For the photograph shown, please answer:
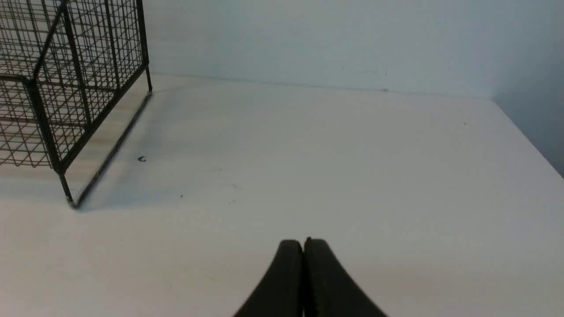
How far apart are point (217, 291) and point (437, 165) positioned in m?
0.273

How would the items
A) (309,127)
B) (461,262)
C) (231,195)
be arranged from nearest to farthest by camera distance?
(461,262) → (231,195) → (309,127)

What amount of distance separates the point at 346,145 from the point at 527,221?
19.0 cm

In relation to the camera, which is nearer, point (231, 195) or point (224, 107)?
point (231, 195)

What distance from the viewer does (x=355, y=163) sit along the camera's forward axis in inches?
16.72

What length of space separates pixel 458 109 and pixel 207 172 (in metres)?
0.355

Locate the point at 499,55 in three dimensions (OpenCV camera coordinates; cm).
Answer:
(27.6, -14.7, 53.3)

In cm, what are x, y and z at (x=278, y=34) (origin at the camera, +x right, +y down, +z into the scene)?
(-1.5, -17.2, 52.2)

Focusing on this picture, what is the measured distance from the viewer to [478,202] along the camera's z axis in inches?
15.20

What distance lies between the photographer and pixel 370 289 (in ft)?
0.961

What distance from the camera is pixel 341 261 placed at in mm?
313

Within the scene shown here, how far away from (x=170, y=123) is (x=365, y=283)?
0.286 meters

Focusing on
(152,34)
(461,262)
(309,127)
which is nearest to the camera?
(461,262)

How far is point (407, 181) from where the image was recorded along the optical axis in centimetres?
40.6

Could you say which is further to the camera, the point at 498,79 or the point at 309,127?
the point at 498,79

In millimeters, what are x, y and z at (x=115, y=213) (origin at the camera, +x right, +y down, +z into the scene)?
(-147, 40, 336)

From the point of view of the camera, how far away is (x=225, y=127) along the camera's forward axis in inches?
18.11

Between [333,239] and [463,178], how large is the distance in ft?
0.574

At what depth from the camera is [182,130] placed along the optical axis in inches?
17.60

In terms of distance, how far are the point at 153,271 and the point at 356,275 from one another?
0.150 m

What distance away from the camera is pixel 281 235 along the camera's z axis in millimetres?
332

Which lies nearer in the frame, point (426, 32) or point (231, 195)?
point (231, 195)

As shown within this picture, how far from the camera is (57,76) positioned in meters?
0.512
